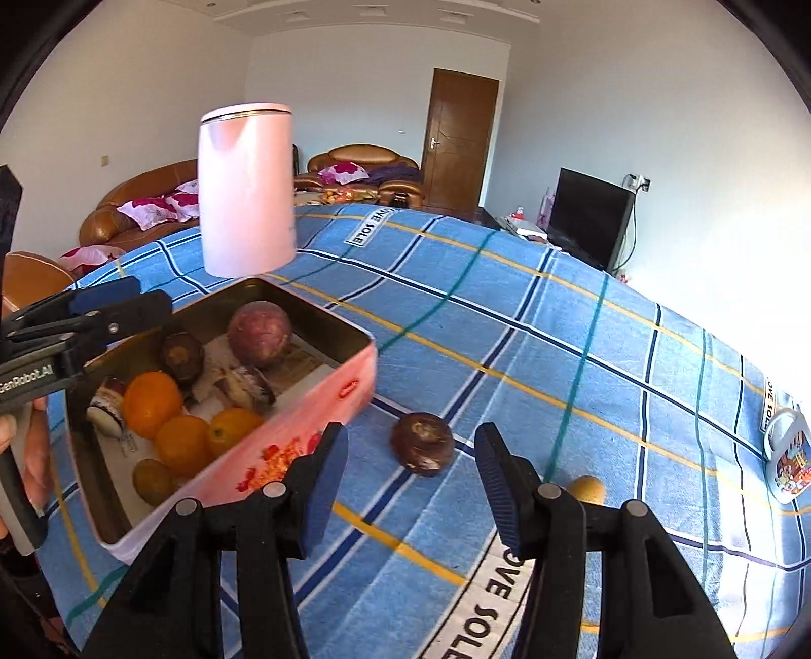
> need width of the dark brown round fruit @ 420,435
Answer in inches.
1.4 inches.
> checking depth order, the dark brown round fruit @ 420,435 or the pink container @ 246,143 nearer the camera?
The dark brown round fruit.
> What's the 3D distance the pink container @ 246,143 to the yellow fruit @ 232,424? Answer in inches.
11.9 inches.
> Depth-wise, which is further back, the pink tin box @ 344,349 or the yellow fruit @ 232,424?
The pink tin box.
